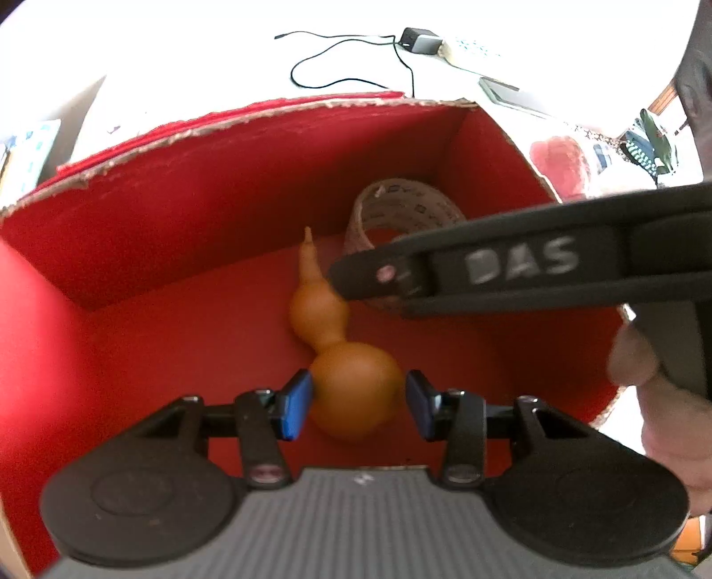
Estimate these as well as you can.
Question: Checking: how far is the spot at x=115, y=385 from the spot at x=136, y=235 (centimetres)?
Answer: Roughly 10.5 centimetres.

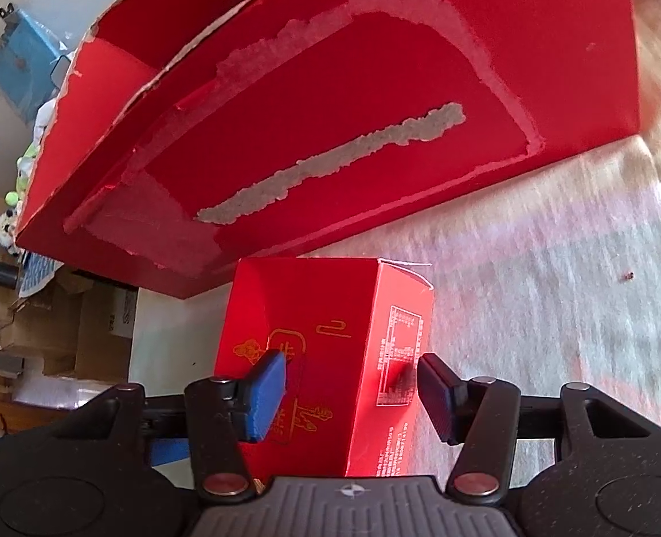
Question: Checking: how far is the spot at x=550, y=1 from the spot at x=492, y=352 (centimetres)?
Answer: Roughly 12.4 centimetres.

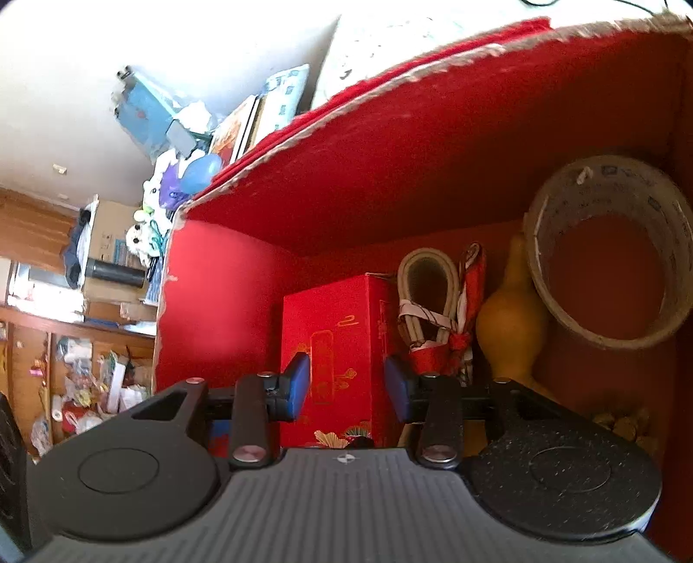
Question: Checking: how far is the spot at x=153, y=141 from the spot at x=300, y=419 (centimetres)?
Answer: Roughly 78.6 centimetres.

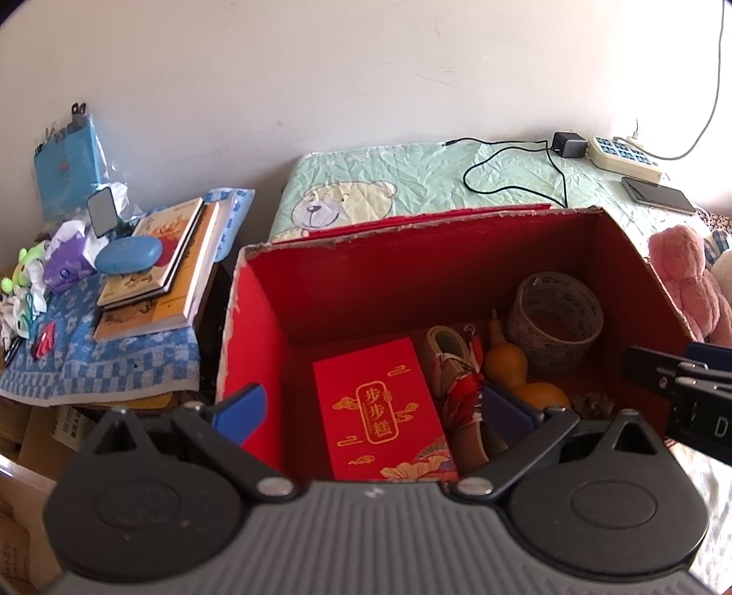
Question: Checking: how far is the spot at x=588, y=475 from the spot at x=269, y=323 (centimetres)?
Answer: Roughly 24.3 centimetres.

